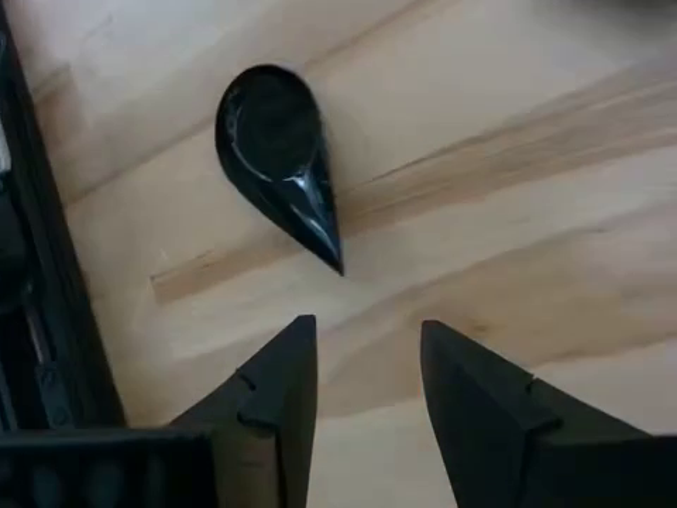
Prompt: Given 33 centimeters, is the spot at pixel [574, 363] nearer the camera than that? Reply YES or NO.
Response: YES

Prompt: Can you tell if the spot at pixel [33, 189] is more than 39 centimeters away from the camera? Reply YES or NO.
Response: NO

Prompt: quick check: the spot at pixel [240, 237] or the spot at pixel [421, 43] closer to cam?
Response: the spot at pixel [421, 43]

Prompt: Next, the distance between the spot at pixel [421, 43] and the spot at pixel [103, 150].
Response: 16.8 centimeters

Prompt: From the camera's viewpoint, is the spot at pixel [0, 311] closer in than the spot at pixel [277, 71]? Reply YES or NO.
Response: NO

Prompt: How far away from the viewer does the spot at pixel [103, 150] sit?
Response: 23.4 centimeters

